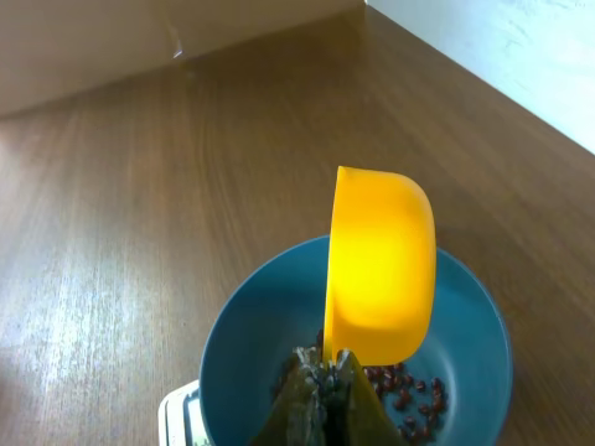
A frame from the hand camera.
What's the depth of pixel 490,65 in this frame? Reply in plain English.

The distance between the camera and pixel 490,65 comes out to 21.3 inches.

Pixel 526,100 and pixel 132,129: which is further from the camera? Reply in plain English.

Between pixel 526,100 and pixel 132,129, the more distant from the lens is pixel 132,129.

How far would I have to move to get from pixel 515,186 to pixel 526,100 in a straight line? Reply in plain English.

Straight-line distance, pixel 515,186 to pixel 526,100: 6.3 inches.

